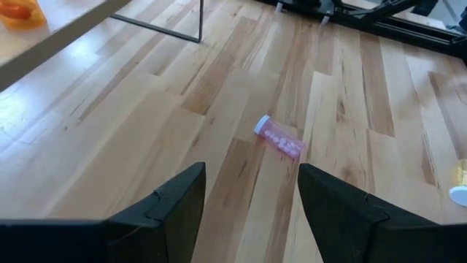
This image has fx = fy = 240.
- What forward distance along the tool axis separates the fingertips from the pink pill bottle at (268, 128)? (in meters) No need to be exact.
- 0.19 m
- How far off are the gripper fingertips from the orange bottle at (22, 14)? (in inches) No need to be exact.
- 7 in
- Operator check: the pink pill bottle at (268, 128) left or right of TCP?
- right
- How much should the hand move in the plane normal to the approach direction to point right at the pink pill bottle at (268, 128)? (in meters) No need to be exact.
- 0.03 m right, then 0.04 m down
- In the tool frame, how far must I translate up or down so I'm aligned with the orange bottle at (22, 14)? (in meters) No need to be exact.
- 0.07 m up
